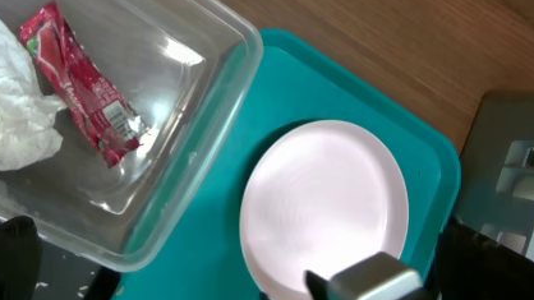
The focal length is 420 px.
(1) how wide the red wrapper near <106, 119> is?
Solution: 34 millimeters.
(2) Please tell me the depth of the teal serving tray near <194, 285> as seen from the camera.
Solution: 369 millimeters.
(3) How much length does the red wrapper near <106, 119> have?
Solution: 128 millimeters.
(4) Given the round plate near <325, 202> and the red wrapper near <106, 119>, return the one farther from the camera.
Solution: The round plate.
